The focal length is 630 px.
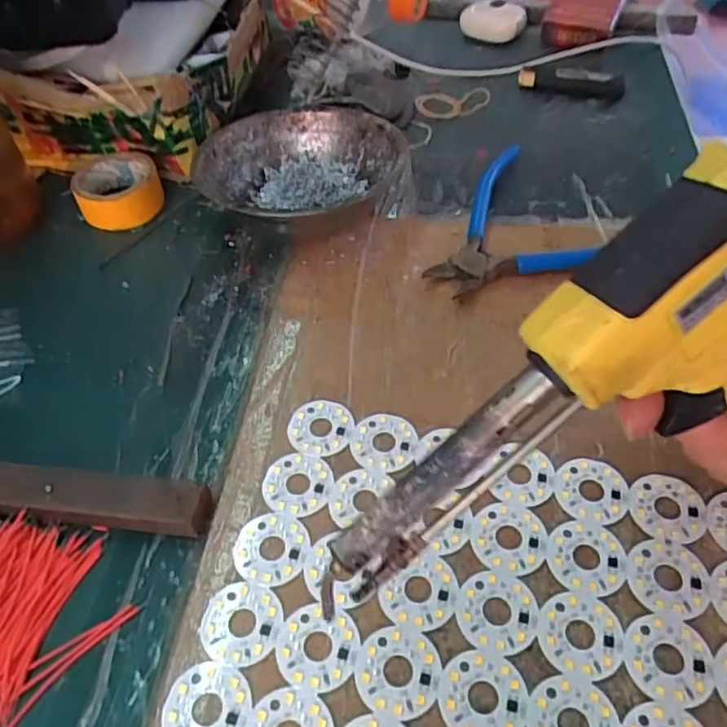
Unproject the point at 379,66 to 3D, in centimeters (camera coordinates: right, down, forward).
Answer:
(1.3, -24.4, 51.6)

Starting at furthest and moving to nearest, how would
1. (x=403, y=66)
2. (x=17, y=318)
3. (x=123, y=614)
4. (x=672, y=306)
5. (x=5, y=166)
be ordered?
(x=403, y=66) → (x=5, y=166) → (x=17, y=318) → (x=123, y=614) → (x=672, y=306)

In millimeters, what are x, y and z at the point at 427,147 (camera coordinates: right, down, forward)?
(46, -155, 451)

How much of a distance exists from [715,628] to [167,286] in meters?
0.315

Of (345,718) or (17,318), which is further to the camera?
(17,318)

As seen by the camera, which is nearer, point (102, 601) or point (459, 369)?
point (102, 601)

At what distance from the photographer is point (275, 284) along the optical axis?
0.368m

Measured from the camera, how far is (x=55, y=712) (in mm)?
228

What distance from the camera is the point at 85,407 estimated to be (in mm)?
320

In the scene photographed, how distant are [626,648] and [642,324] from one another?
131mm

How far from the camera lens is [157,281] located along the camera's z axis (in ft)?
1.217

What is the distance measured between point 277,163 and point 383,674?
32.7 centimetres

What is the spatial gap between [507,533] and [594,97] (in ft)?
1.225

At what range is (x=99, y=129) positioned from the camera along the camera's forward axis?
0.414m

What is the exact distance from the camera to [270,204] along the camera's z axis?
404 mm

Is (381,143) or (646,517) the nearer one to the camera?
(646,517)

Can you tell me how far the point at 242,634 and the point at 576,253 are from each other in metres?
0.258

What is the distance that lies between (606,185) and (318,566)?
1.036 ft

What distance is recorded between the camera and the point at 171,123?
1.340 ft

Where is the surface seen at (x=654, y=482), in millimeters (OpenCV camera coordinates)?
(125, 51, 271)

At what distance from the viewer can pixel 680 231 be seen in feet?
0.556

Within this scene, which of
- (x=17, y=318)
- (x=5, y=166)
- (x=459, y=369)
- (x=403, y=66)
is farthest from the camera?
(x=403, y=66)

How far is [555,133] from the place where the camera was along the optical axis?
18.29 inches
